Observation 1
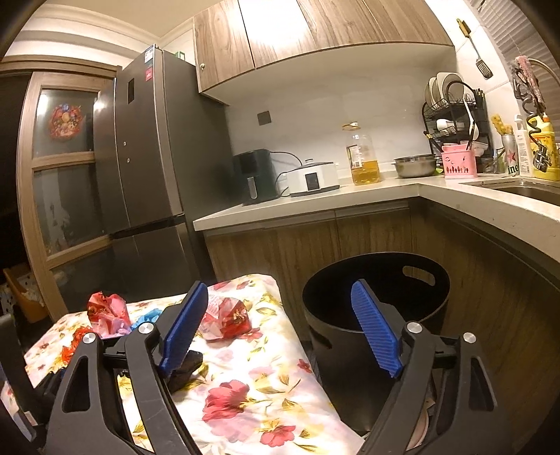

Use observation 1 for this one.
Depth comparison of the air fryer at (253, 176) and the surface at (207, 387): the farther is the air fryer at (253, 176).
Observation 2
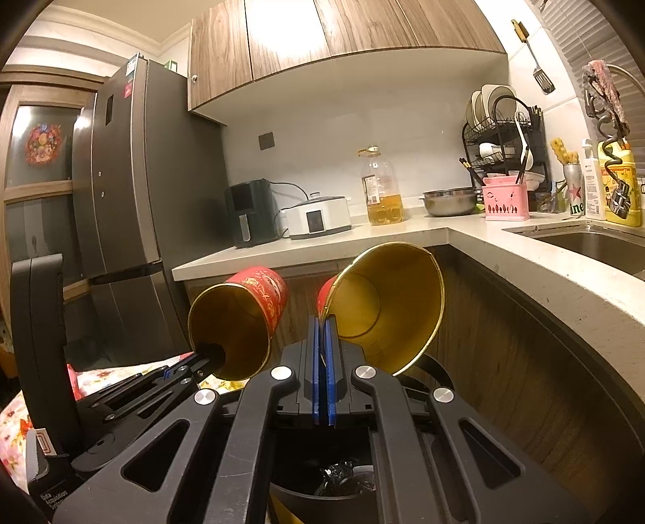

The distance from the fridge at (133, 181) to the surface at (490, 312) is 113.4 centimetres.
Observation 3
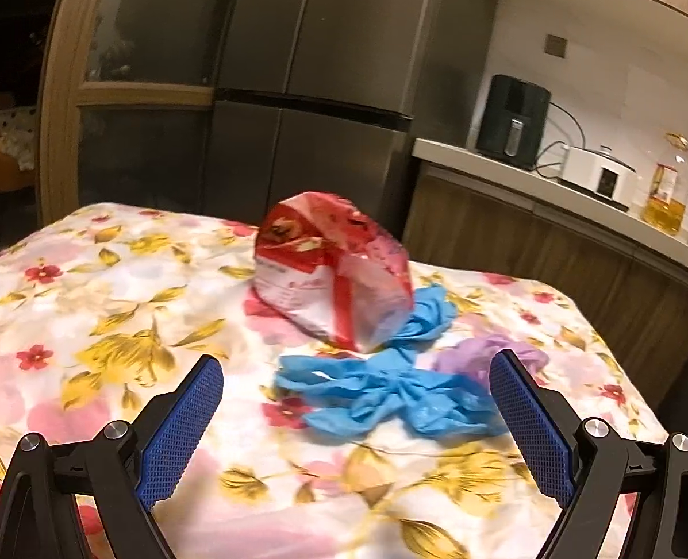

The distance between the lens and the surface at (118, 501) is 4.8 centimetres.
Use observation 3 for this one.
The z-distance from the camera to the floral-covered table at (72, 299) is 22.5 centimetres.
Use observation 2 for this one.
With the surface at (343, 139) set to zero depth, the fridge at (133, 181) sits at -48.3 centimetres.
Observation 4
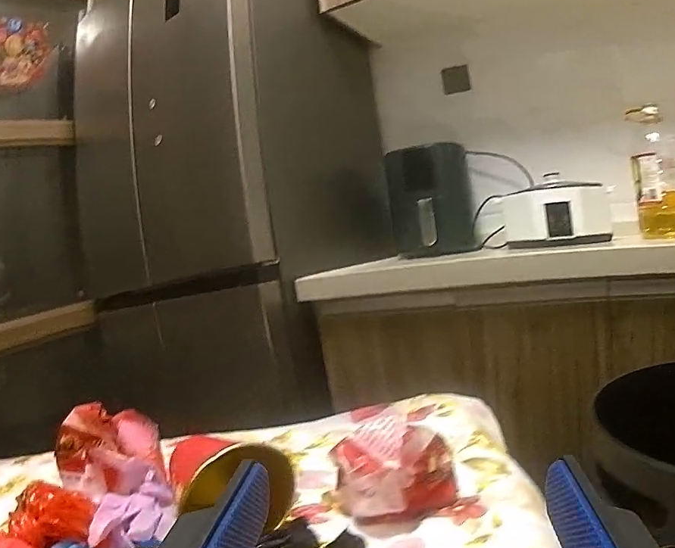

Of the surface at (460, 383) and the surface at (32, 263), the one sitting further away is the surface at (32, 263).
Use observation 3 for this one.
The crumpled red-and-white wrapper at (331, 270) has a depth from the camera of 27.4 centimetres.
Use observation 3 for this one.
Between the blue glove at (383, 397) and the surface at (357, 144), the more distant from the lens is the surface at (357, 144).
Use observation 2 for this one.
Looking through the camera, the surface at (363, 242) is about 69.0 centimetres away.
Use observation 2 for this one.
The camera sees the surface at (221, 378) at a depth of 16.4 centimetres.
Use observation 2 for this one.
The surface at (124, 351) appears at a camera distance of 92.5 centimetres.
